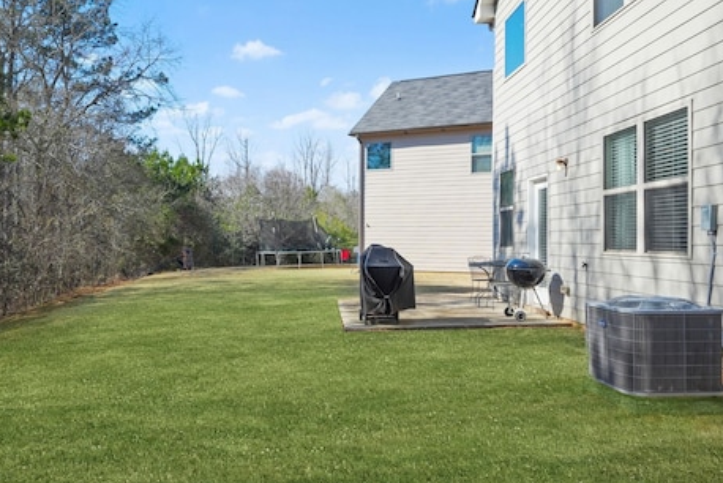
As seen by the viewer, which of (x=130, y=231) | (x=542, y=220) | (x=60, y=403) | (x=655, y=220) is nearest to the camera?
(x=60, y=403)

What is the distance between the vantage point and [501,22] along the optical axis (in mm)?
10082

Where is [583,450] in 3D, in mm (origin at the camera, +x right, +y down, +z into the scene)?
(1199, 1137, 3165)

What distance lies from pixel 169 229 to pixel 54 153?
8387mm

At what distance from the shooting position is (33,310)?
10707mm

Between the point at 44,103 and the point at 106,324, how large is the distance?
10.6 meters

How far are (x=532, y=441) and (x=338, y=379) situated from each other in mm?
1790

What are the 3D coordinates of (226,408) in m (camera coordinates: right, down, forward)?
(-0.95, 1.17, 3.91)

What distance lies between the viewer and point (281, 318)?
7.93 meters

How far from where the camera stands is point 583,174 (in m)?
6.74

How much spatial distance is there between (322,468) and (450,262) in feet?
44.6

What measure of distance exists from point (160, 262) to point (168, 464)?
2011cm

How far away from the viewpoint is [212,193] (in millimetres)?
25627

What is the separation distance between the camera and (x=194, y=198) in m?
23.3

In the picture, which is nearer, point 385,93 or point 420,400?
point 420,400

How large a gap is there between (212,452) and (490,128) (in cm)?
1383

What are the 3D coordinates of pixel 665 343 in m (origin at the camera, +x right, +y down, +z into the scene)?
(2.05, 0.69, 3.98)

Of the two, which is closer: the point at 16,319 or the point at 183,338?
the point at 183,338

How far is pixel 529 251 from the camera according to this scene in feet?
28.0

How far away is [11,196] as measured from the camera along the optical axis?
1086 cm

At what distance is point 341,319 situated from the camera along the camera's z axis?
297 inches

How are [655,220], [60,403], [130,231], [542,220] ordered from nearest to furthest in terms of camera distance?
1. [60,403]
2. [655,220]
3. [542,220]
4. [130,231]
